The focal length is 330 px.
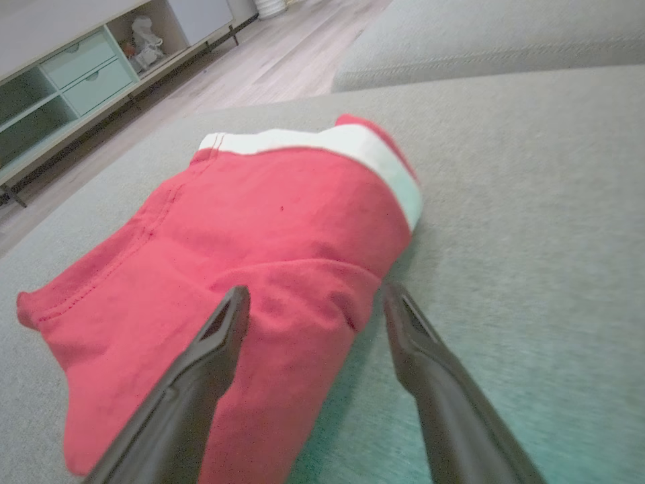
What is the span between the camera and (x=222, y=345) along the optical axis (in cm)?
8.1

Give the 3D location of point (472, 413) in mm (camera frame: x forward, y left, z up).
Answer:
(63, -30, -34)

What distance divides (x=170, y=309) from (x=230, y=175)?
8.2 cm

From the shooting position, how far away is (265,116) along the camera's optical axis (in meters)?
0.384

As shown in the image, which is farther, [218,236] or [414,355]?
[218,236]

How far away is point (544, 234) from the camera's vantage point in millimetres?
152

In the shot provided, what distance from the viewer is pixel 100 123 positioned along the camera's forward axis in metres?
2.173

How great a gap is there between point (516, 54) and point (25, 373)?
0.582m

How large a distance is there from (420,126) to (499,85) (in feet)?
0.278

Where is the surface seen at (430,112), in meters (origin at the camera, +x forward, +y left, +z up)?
(0.268, -0.084, 0.100)

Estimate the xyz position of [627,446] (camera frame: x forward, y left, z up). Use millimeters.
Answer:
(93, -92, -61)

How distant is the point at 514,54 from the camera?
41.8cm

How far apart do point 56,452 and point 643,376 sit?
0.267 meters

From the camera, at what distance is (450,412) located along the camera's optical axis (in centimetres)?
6.5

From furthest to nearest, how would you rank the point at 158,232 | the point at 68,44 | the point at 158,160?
the point at 68,44 → the point at 158,160 → the point at 158,232

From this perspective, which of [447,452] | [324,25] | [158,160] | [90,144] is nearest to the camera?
[447,452]

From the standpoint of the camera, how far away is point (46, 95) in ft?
5.638

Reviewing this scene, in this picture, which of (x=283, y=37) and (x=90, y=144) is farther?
(x=283, y=37)

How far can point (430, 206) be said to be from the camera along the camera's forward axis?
18.6 cm

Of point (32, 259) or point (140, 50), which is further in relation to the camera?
point (140, 50)

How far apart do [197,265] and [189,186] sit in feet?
0.206

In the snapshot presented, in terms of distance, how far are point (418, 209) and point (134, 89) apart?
7.798 ft

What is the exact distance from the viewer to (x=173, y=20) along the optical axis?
2210mm
